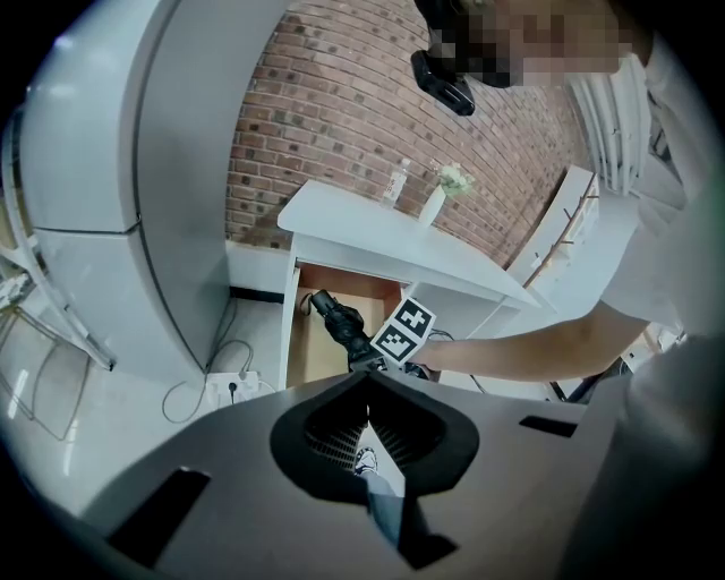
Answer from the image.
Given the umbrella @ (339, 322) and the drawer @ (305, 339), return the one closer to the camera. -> the umbrella
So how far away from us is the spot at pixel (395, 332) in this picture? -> around 24.3 centimeters
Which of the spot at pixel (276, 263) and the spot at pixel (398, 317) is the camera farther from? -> the spot at pixel (276, 263)
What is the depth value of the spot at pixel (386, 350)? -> around 26.2 centimeters
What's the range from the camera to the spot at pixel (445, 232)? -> around 100.6 centimeters
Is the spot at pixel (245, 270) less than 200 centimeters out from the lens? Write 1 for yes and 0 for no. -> 1
